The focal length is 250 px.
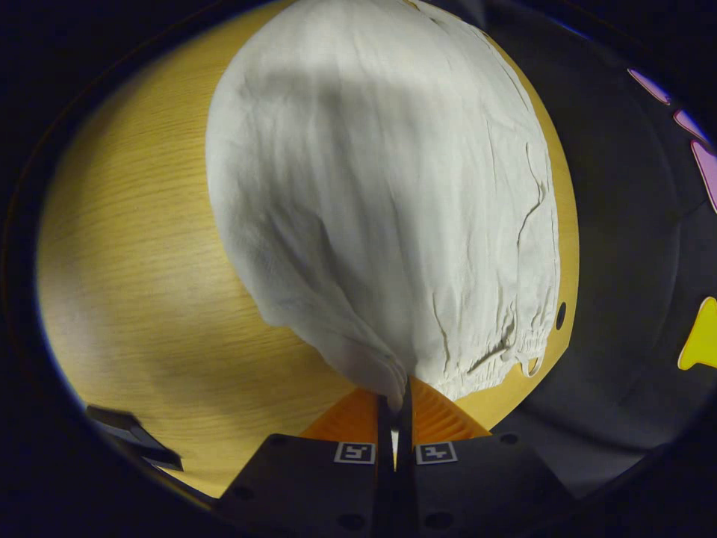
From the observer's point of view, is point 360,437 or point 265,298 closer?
point 360,437

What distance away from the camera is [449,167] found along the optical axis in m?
0.140

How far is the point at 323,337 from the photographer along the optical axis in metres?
0.108

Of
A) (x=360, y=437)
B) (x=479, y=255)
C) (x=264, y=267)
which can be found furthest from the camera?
(x=479, y=255)

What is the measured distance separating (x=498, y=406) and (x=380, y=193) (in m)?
0.313

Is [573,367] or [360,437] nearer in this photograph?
[360,437]

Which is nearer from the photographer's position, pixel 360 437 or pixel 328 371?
pixel 360 437

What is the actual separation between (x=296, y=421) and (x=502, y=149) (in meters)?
0.296

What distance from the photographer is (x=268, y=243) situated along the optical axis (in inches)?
3.89

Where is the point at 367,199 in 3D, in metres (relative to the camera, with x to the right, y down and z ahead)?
(0.004, -0.041, 0.120)

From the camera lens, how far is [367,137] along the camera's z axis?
0.115 metres

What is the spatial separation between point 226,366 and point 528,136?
38.5 centimetres

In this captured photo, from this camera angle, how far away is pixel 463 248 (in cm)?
15.0

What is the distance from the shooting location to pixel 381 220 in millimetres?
124

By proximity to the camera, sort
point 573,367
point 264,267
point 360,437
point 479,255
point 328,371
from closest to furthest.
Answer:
point 360,437 < point 264,267 < point 328,371 < point 479,255 < point 573,367

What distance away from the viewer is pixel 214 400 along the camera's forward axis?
0.090 m

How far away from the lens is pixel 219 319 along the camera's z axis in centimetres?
9.5

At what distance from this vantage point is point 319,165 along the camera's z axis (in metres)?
0.107

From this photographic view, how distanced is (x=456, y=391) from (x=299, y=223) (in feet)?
0.611

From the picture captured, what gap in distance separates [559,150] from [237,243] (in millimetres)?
531

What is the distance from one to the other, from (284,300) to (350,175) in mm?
76

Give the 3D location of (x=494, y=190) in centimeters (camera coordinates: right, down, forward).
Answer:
(10.8, -7.4, 16.3)

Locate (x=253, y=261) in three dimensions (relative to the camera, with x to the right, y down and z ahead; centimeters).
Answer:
(-4.5, -0.4, 9.6)
